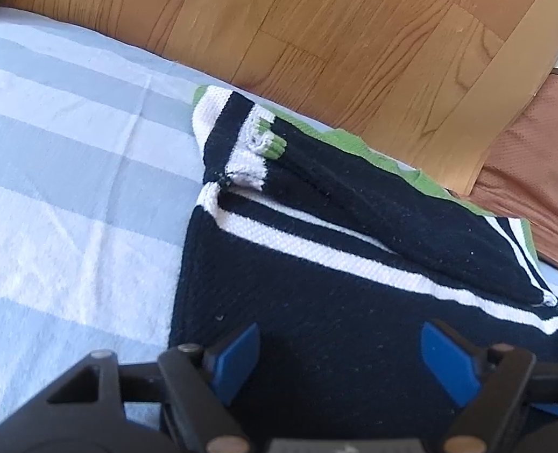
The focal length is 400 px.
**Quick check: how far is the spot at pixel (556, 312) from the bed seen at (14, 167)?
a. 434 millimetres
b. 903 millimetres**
a

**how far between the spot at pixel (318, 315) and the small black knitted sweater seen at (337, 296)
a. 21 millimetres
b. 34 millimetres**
a

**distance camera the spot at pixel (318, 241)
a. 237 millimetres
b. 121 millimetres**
a

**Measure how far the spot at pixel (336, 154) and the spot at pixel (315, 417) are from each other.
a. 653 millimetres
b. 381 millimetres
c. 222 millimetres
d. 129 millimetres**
c

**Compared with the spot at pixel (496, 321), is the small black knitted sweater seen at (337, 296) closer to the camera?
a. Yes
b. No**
a

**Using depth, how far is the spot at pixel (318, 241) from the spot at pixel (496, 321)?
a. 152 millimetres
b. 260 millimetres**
a

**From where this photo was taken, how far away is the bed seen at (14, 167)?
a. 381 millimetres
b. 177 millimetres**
b

